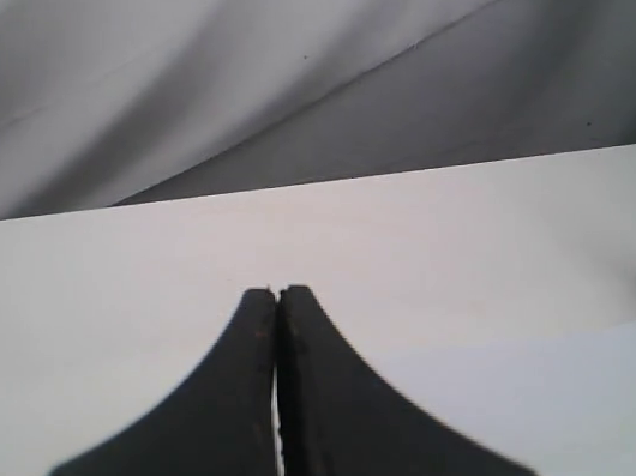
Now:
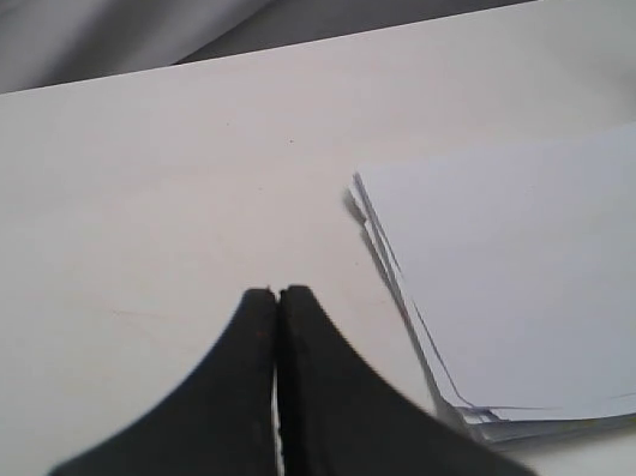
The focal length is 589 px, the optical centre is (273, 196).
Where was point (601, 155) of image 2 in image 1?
[597, 364]
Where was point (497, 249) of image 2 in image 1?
hidden
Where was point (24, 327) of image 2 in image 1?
out of view
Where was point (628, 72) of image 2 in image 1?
[619, 257]
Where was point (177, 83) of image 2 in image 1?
[177, 225]
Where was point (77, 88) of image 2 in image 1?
[77, 222]
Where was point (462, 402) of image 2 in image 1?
out of view
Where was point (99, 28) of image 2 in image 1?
[102, 143]
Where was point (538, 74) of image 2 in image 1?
[532, 251]
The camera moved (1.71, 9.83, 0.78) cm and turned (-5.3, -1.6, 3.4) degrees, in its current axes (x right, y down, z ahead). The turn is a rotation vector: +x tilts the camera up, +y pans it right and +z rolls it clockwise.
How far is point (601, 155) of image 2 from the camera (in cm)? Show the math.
Same point in image 1: (597, 364)
Lens distortion: small
With the camera's turn undone = (597, 364) rotated by (5.3, 1.6, -3.4) degrees = (620, 289)
Disparity in y = 289 − 155 = 134 px
Pixels from centre = 289 − 196 = 93 px
Depth = (focal length × move down − pixels from centre × move ahead) / disparity = (589 × 9.83 − 93 × 0.78) / 134 = (5789.87 − 72.54) / 134 = 5717.33 / 134 = 42.7 cm
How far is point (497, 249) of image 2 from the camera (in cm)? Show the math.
Same point in image 1: hidden, so can't triangulate
Estimated depth ≈ 36.9 cm
